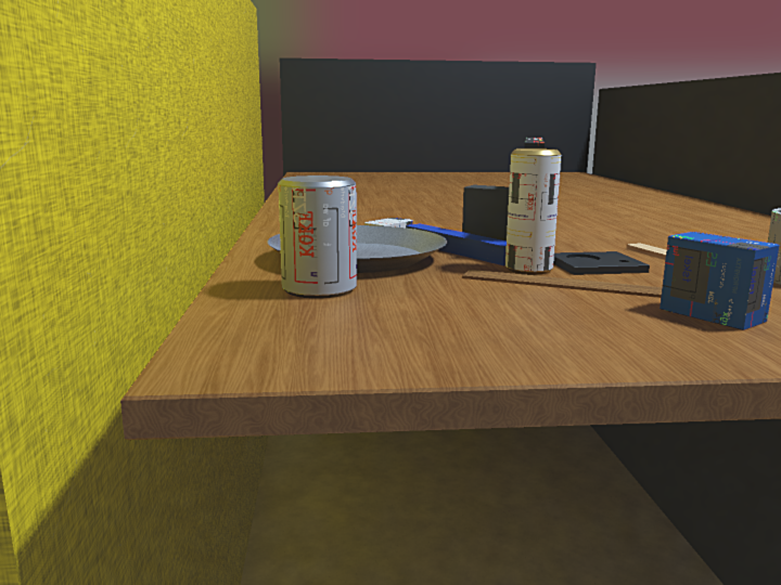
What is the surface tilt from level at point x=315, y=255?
90°
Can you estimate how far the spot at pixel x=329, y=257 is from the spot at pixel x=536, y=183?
9.5 inches
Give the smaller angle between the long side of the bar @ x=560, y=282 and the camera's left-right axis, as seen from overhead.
22°
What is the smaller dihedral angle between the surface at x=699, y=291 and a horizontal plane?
90°
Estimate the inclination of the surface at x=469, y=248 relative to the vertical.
0°
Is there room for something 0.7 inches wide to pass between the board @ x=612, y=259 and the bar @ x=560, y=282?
yes
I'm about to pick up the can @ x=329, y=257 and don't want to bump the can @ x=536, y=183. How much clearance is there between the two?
7.2 inches
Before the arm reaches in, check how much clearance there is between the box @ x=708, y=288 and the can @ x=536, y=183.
6.0 inches
